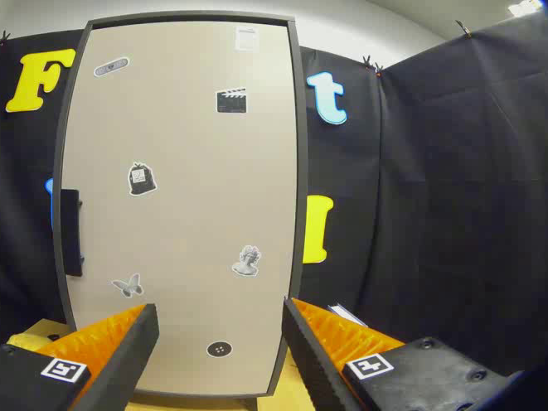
Q: Estimate the camera's range to point (175, 156). (Unit: millimeters) Number only.
A: 352
Q: From where this photo was taken, how far away is point (315, 147) (millimeters)? Number only.
A: 1112
Q: Does point (237, 204) sit beyond the 300 mm mark from the camera? (Y/N)
A: Y
Q: For this image, determine the depth of point (201, 298). (Unit: millimeters) Number only.
A: 379
Q: I'd like the distance from the camera to point (337, 158). (Unit: millimeters) Number only.
A: 1121
